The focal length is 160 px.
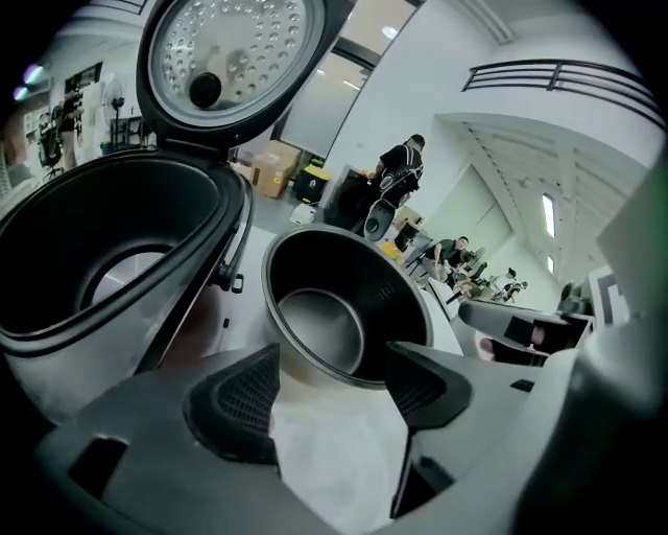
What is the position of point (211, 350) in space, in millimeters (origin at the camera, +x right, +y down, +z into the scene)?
(-174, 117, 173)

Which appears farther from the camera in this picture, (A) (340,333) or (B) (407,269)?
(B) (407,269)

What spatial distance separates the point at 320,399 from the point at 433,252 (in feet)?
9.581

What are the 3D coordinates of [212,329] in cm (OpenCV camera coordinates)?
(-18.3, 9.3, 19.2)

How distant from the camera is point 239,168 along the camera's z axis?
2.229 metres

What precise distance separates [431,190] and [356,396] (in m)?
3.481

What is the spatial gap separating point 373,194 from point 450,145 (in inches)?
87.82

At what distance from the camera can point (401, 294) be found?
26.1 centimetres

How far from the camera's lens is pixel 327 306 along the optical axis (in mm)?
308

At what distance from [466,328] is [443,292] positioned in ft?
2.668

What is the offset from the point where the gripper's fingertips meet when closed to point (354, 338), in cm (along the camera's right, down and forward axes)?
(2.9, 8.2, 17.5)

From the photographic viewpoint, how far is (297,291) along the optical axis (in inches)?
11.75

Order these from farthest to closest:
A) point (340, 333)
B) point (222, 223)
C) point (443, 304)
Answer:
point (443, 304) > point (340, 333) > point (222, 223)

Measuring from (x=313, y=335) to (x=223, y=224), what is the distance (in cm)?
22.4

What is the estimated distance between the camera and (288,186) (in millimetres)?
2592

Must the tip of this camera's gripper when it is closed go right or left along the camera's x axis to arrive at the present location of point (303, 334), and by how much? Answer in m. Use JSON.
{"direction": "left", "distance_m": 0.062}

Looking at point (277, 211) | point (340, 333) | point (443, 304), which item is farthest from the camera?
point (277, 211)

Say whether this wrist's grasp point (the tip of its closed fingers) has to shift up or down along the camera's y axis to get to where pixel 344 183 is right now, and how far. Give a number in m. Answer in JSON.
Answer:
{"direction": "up", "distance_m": 1.147}

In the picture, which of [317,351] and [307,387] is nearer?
[307,387]

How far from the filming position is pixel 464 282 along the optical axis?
3.186m

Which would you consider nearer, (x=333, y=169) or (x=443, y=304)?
(x=443, y=304)

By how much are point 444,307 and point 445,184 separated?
2.702m

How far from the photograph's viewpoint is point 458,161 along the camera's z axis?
7.182 ft

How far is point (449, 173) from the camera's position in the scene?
7.793 ft

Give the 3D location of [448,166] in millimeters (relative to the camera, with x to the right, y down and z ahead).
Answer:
(2129, -1894, 2283)

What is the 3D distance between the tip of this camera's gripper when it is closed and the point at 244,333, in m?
0.188

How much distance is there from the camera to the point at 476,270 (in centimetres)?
410.7
